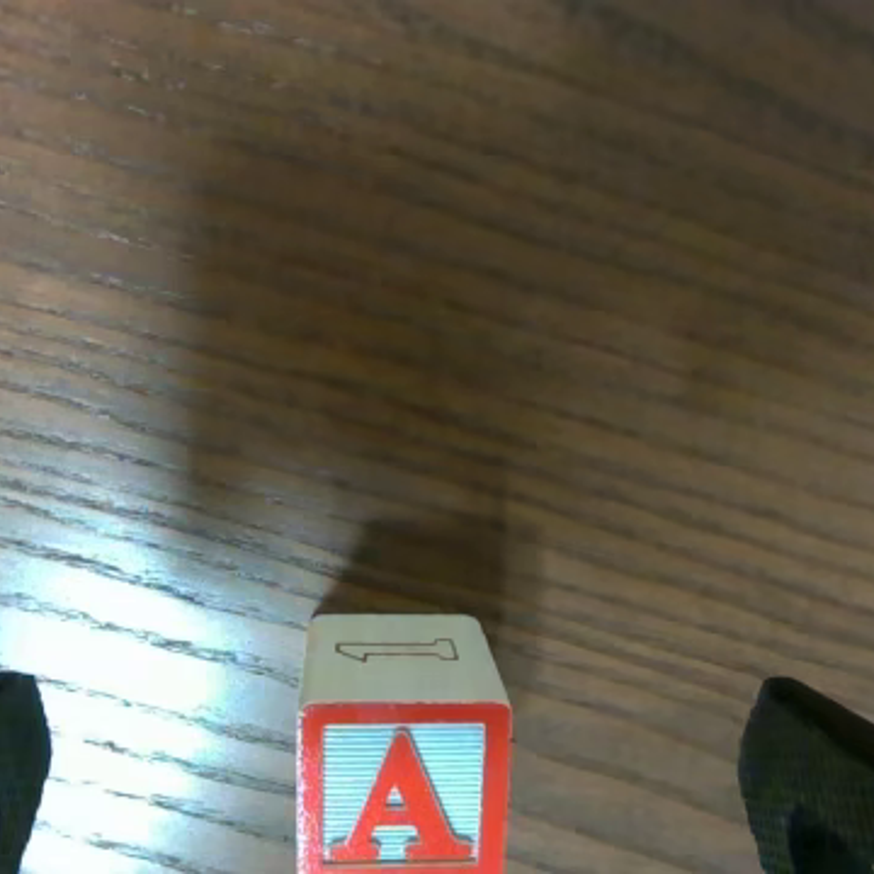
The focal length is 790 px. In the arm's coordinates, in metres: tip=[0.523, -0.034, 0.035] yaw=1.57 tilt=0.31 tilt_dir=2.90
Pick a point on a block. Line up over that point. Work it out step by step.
Block: pixel (406, 705)
Going straight down, the gripper lands at: (368, 640)
Error right in the image ≈ 0.005 m
Error up in the image ≈ -0.005 m
Image right, in the arm's axes = (cos(yaw), sin(yaw)) = (cos(1.57), sin(1.57)) = (0.001, 1.000)
Image up, in the arm's axes = (-sin(yaw), cos(yaw)) = (-1.000, 0.001)
Move = error right × image right + error up × image up = 0.005 × (0.001, 1.000) + (-0.005) × (-1.000, 0.001) = (0.005, 0.005) m
Goal = tip + move = (0.523, -0.034) + (0.005, 0.005) = (0.528, -0.029) m
Length of the move = √(0.005² + 0.005²) = 0.007 m
Lined up already (within 0.02 m)? 0.007 < 0.02, so yes
